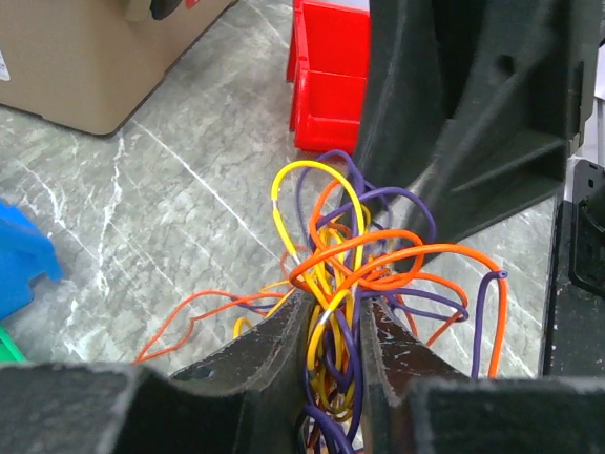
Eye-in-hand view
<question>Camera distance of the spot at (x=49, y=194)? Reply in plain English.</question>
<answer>I'd estimate 36.8 centimetres.</answer>
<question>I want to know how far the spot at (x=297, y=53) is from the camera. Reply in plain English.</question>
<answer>That's 41.4 centimetres.</answer>
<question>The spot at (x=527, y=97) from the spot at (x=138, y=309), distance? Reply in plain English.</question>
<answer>~26.7 centimetres</answer>
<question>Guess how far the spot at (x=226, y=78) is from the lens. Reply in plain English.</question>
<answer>About 50.5 centimetres.</answer>
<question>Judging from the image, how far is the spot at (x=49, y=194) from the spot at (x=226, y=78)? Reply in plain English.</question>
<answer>Roughly 22.2 centimetres in a straight line.</answer>
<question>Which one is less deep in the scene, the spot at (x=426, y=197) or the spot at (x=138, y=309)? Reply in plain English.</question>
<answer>That would be the spot at (x=426, y=197).</answer>
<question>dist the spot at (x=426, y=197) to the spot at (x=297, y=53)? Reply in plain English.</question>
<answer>About 29.9 centimetres.</answer>
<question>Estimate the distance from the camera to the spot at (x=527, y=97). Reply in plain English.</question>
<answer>15.7 centimetres.</answer>
